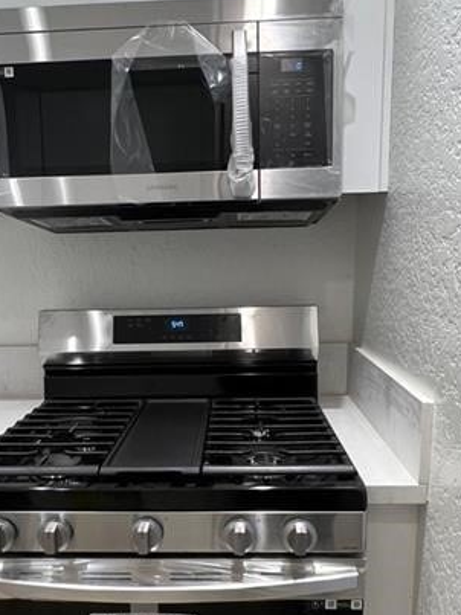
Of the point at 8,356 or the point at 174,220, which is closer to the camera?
the point at 174,220

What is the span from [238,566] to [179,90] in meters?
0.92

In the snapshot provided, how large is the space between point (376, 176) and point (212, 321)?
54 centimetres

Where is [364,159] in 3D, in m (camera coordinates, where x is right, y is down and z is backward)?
(0.29, -0.32, -1.26)

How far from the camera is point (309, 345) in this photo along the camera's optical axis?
1.48 metres

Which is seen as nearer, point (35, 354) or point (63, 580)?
point (63, 580)

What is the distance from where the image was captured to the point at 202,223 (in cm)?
146

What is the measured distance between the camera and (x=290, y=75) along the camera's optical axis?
113cm

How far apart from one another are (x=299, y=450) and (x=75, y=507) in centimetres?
43

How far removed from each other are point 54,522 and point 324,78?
0.97 m

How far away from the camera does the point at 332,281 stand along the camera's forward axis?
1599mm

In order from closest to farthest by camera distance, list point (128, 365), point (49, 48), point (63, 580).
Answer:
1. point (63, 580)
2. point (49, 48)
3. point (128, 365)

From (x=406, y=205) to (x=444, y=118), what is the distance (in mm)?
224

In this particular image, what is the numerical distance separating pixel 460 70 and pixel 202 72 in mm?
485

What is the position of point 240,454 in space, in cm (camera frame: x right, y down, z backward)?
(2, 28, -103)

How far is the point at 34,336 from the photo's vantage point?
161cm

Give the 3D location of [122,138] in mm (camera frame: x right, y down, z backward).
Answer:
(-221, -338, -1160)

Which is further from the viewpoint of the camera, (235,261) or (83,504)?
(235,261)

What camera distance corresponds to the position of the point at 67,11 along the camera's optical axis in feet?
3.76

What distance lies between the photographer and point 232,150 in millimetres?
1127

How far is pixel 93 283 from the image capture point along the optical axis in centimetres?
159

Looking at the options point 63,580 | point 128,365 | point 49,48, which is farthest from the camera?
point 128,365

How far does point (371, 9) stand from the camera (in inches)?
48.5
